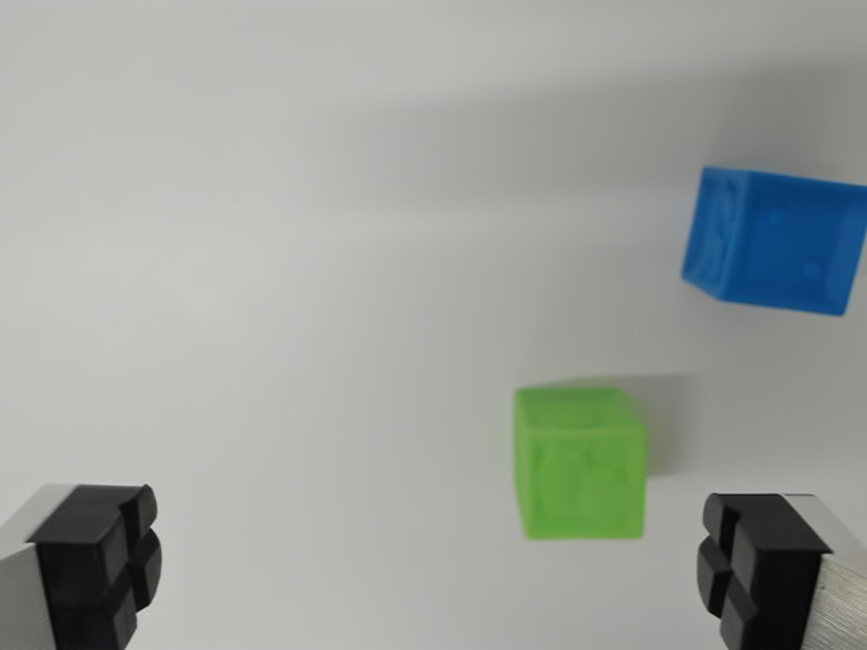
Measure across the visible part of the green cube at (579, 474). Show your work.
Physical span ≈ 7.4 cm
Edges: (579, 386), (579, 538)
Span in the image = 538 - 386 = 152 px
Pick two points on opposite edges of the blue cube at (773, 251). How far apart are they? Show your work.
Physical span ≈ 5.3 cm
Edges: (766, 306), (785, 174)
Span in the image = √((785 - 766)² + (306 - 174)²) = 133 px
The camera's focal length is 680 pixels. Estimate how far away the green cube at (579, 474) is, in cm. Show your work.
Distance from the camera = focal length × physical span / span in the image = 680 × 7.4 / 152 = 33.1 cm
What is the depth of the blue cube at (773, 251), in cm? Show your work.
Distance from the camera = focal length × physical span / span in the image = 680 × 5.3 / 133 = 27.1 cm
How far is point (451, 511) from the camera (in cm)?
37.0
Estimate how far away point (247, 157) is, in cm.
32.8
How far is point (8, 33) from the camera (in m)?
0.316
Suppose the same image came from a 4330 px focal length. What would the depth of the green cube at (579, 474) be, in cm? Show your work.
Distance from the camera = focal length × physical span / span in the image = 4330 × 7.4 / 152 = 210.8 cm
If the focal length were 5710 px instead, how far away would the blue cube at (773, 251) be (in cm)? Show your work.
Distance from the camera = focal length × physical span / span in the image = 5710 × 5.3 / 133 = 227.5 cm
